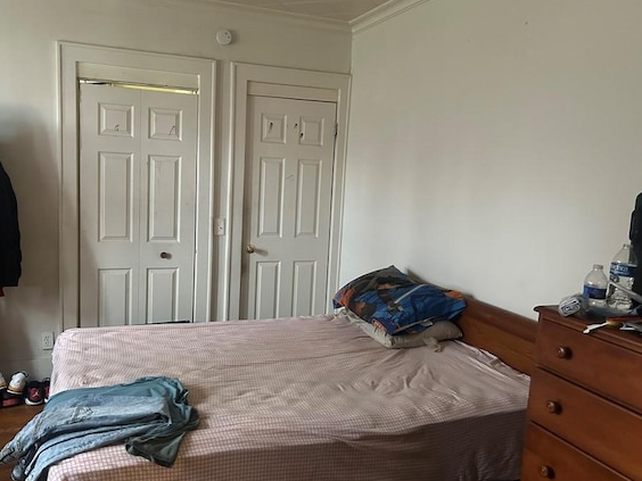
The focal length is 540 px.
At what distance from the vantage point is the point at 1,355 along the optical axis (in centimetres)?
325

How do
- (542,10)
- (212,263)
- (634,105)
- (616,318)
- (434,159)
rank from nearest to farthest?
1. (616,318)
2. (634,105)
3. (542,10)
4. (434,159)
5. (212,263)

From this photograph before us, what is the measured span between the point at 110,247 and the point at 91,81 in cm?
104

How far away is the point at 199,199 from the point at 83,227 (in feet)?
2.48

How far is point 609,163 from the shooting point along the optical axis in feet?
6.63

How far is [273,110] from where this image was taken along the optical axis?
12.3 ft

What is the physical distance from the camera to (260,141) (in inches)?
148

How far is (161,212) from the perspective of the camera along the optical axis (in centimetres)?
354

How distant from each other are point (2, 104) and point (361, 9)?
7.43 feet

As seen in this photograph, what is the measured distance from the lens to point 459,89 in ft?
9.20

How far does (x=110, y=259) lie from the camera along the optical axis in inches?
136

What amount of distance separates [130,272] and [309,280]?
4.19 ft

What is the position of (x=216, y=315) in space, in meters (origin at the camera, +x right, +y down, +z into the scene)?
(-0.74, 0.53, 3.79)

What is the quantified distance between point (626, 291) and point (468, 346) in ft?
3.60

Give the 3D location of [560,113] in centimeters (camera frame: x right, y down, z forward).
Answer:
(98, -52, 223)

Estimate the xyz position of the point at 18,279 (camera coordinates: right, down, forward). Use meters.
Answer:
(-1.81, 0.23, 3.16)

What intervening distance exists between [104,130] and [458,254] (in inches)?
89.5

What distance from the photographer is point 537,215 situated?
234cm

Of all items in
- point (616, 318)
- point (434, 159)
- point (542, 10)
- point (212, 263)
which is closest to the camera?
point (616, 318)

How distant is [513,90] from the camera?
2465mm

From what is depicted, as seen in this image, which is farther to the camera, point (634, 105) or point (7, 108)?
point (7, 108)

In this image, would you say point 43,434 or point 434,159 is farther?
point 434,159

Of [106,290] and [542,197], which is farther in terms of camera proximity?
[106,290]
